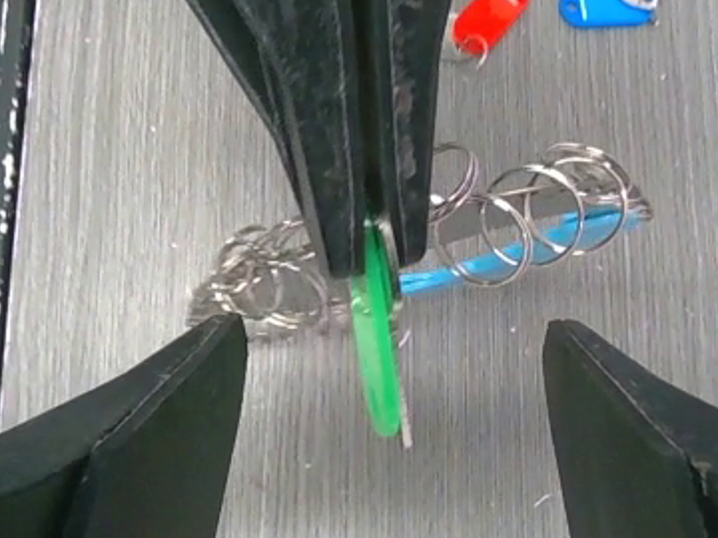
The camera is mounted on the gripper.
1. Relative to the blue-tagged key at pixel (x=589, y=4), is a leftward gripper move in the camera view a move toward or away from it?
away from
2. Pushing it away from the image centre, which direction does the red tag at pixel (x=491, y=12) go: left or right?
right
